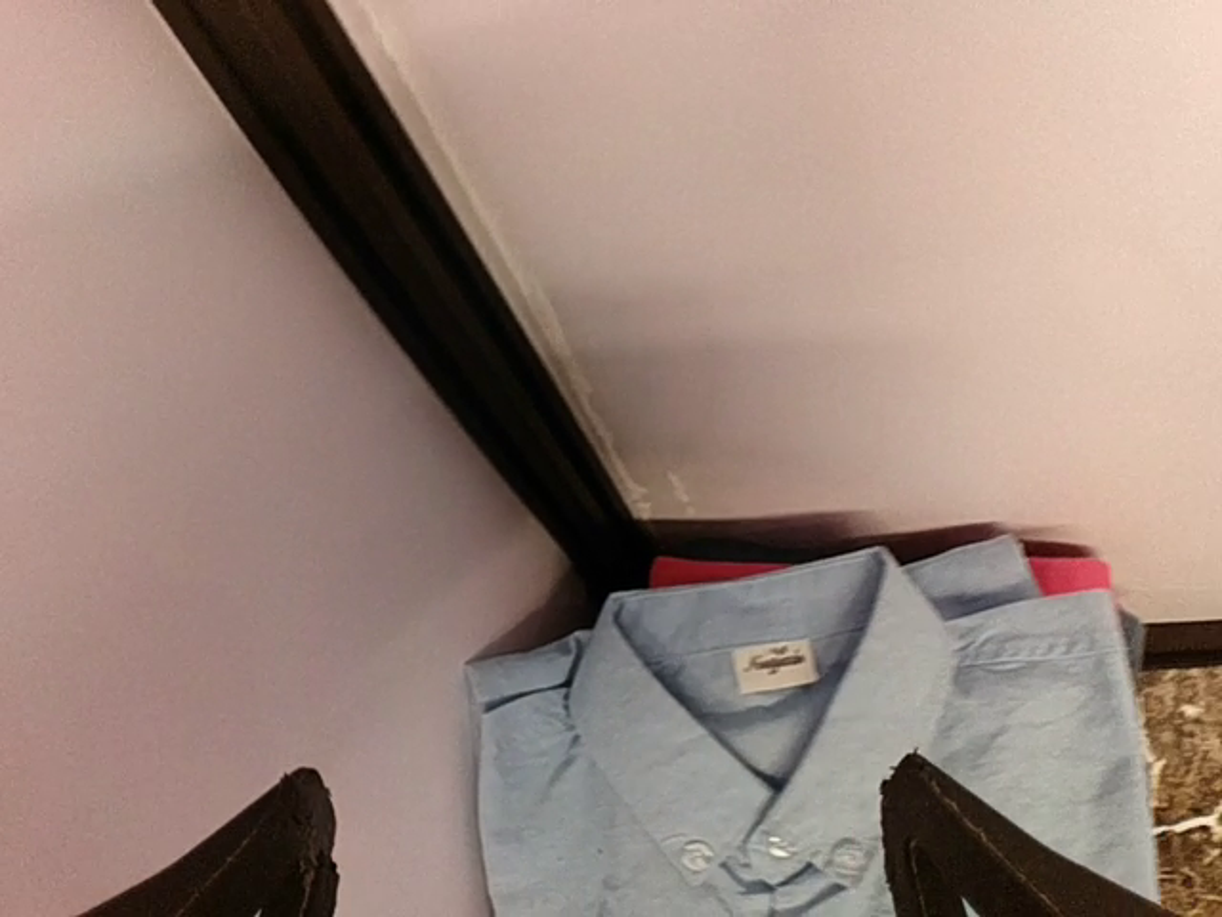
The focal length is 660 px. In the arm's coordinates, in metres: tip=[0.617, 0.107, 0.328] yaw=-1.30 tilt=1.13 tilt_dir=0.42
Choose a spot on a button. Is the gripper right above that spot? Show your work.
Button: at (697, 854)
Spot straight below the gripper: (743, 864)
Offset right in the picture ~ -0.017 m
Offset up in the picture ~ 0.006 m
Picture right, in the arm's axes = (cos(yaw), sin(yaw)) = (cos(-1.30), sin(-1.30)) = (0.267, -0.964)
Picture up, in the arm's axes = (-sin(yaw), cos(yaw)) = (0.964, 0.267)
Move = offset right * picture right + offset up * picture up = -0.017 * (0.267, -0.964) + 0.006 * (0.964, 0.267) = (0.001, 0.018) m
Target = tip + move = (0.617, 0.107) + (0.001, 0.018) = (0.618, 0.125) m
Length of the move = sqrt(0.001**2 + 0.018**2) = 0.018 m
Lined up (within 0.02 m)? 0.018 < 0.02, so yes
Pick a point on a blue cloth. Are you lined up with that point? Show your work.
Blue cloth: at (646, 788)
Spot straight below the gripper: (743, 864)
Offset right in the picture ~ -0.034 m
Offset up in the picture ~ 0.033 m
Picture right, in the arm's axes = (cos(yaw), sin(yaw)) = (cos(-1.30), sin(-1.30)) = (0.267, -0.964)
Picture up, in the arm's axes = (-sin(yaw), cos(yaw)) = (0.964, 0.267)
Move = offset right * picture right + offset up * picture up = -0.034 * (0.267, -0.964) + 0.033 * (0.964, 0.267) = (0.023, 0.042) m
Target = tip + move = (0.617, 0.107) + (0.023, 0.042) = (0.640, 0.149) m
Length of the move = sqrt(0.023**2 + 0.042**2) = 0.048 m
Lined up (within 0.02 m)? 0.048 >= 0.02, so no
